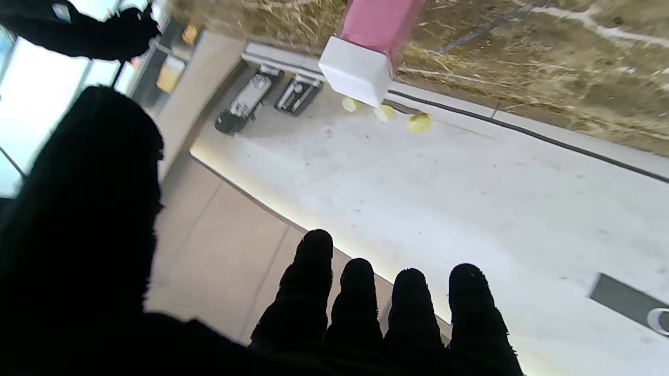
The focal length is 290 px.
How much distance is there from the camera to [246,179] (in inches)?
26.03

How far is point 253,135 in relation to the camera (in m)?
0.705

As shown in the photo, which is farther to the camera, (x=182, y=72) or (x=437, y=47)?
(x=182, y=72)

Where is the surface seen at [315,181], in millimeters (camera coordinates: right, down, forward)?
(-46, -21, 584)

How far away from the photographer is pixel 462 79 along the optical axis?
454 mm

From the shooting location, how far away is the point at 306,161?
614mm

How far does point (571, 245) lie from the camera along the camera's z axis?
0.389 m

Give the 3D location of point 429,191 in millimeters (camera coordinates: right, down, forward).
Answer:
(155, -2, 486)

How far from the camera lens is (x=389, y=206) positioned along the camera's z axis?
50.4cm

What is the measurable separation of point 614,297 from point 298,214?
49.1 cm

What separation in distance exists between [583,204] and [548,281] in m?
0.124

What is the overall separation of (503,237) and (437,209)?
0.103 metres

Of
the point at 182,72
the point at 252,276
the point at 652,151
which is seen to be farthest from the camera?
the point at 182,72

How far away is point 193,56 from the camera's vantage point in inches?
37.57

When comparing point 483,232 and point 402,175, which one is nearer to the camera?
point 483,232

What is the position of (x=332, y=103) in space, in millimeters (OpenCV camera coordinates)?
(-14, -203, 652)

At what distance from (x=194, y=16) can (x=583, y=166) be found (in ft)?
3.055

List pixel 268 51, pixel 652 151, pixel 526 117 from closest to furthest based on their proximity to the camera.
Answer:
pixel 652 151 → pixel 526 117 → pixel 268 51

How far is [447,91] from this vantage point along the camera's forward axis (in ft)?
1.711

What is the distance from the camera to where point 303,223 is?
1.847 feet

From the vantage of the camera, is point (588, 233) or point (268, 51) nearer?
point (588, 233)

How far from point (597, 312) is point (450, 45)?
39.3 centimetres

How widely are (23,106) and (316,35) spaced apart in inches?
83.13
